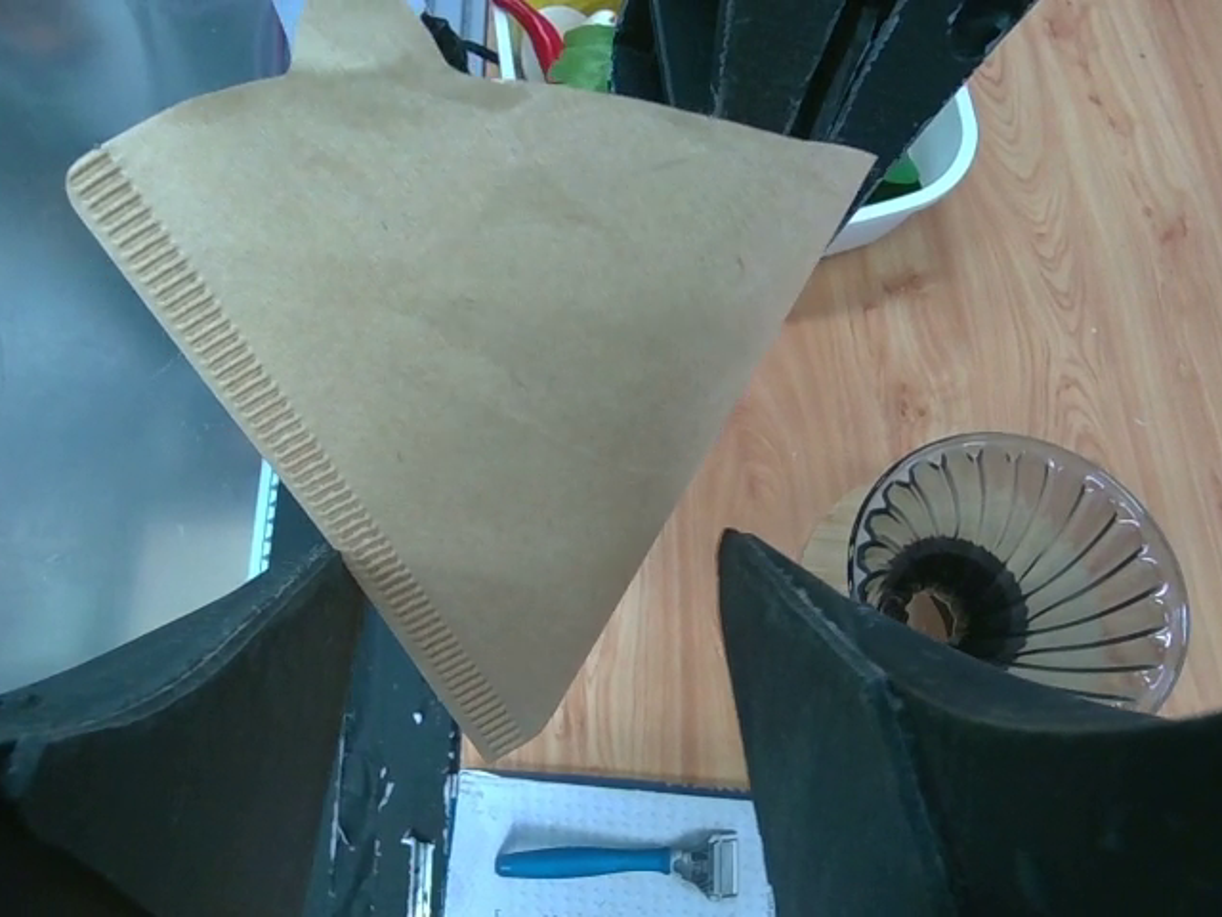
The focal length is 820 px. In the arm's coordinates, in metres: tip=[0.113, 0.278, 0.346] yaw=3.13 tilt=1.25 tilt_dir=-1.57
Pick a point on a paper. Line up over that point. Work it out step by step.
Paper: at (464, 268)
Spot straight below the gripper: (510, 552)
Error right in the image ~ -0.003 m
Error up in the image ~ 0.029 m
Image right, in the arm's axes = (cos(yaw), sin(yaw)) = (cos(3.13), sin(3.13)) = (-1.000, 0.012)
Image up, in the arm's axes = (-sin(yaw), cos(yaw)) = (-0.012, -1.000)
Move = error right * image right + error up * image up = -0.003 * (-1.000, 0.012) + 0.029 * (-0.012, -1.000) = (0.003, -0.029) m
Target = tip + move = (0.113, 0.278) + (0.003, -0.029) = (0.116, 0.249) m
Length of the move = sqrt(0.003**2 + (-0.029)**2) = 0.029 m
Lined up before moving (within 0.02 m)? 0.029 >= 0.02, so no
